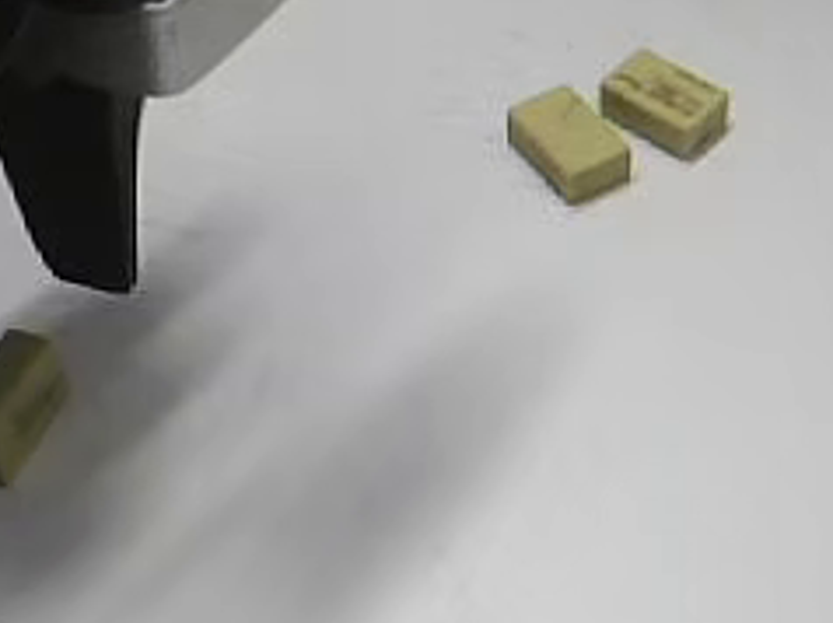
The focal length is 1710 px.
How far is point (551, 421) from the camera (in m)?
0.429
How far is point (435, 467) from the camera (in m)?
0.419
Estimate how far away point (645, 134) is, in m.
0.491
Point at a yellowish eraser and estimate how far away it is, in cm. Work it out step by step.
Location: (568, 145)
Endpoints: (529, 102), (614, 187)
Apparent size = sqrt((614 - 529)^2 + (187 - 102)^2) = 120 px
Physical size ≈ 3.4 cm
Distance from the camera = focal length * physical size / apparent size = 1710 * 3.4 / 120 = 48.5 cm
